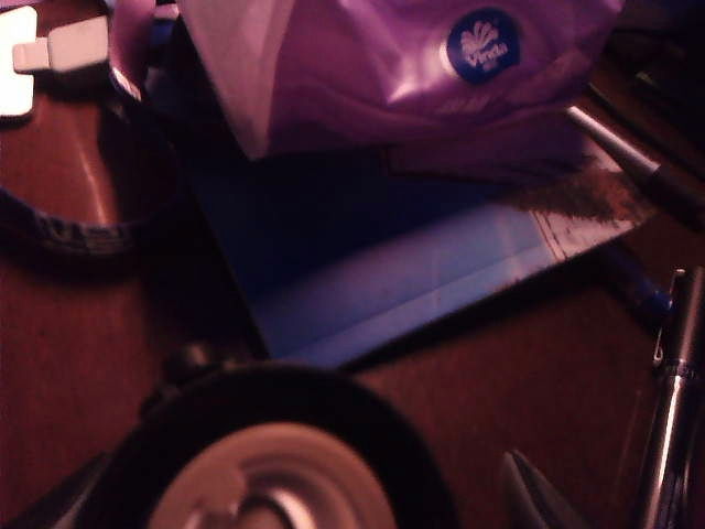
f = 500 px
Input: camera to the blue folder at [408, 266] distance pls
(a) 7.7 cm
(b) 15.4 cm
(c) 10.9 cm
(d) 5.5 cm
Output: (b)
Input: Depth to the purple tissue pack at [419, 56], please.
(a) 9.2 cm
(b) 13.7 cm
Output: (b)
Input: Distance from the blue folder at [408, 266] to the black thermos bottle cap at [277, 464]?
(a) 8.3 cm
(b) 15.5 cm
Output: (a)
